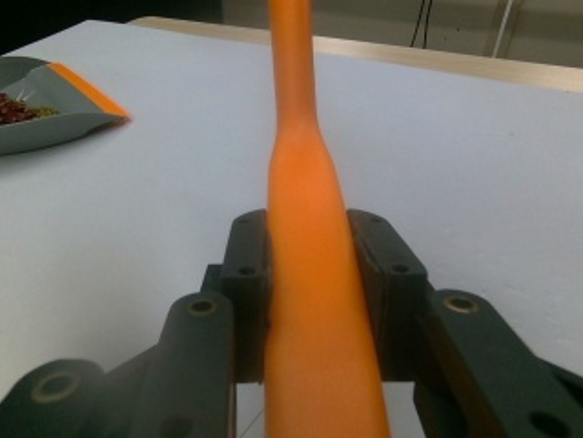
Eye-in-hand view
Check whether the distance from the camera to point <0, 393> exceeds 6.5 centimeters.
Yes.

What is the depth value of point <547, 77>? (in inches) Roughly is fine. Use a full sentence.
From the viewpoint of this photo, point <547, 77> is 15 inches away.

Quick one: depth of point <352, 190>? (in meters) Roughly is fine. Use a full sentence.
Seen from the camera, point <352, 190> lies at a depth of 0.24 meters.

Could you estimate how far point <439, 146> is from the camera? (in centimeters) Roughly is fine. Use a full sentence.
The z-distance from the camera to point <439, 146> is 27 centimeters.

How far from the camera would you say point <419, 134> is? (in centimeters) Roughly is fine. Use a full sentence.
Seen from the camera, point <419, 134> lies at a depth of 28 centimeters.

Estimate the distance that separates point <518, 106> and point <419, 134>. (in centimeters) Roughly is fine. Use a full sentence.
The direct distance between point <518, 106> and point <419, 134> works out to 8 centimeters.

